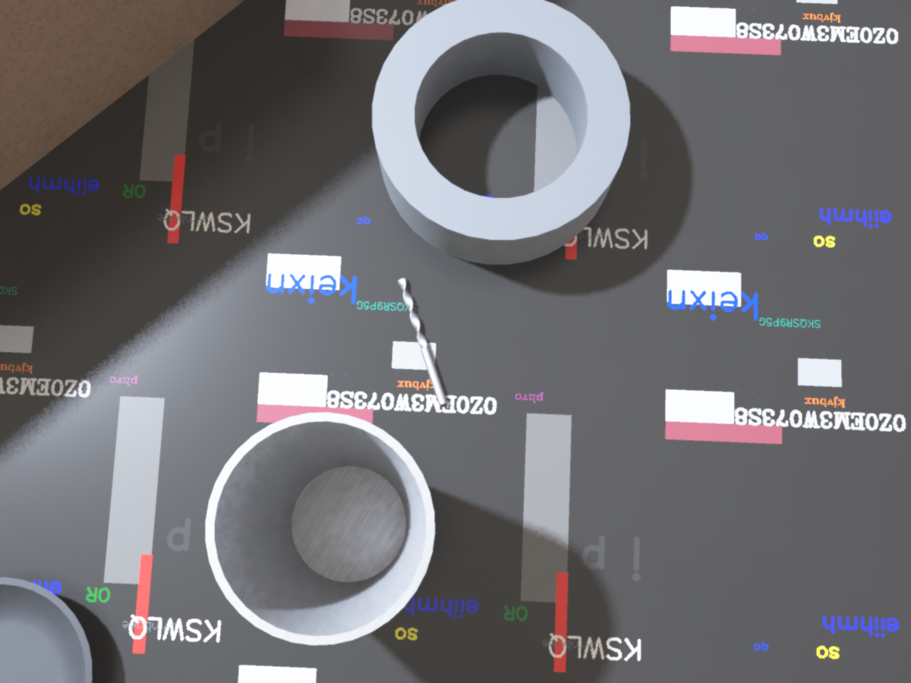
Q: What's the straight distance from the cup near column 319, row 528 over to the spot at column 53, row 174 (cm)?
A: ~21.3 centimetres
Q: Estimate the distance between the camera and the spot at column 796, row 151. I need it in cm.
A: ~52.9 centimetres
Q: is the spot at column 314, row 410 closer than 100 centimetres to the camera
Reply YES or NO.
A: YES
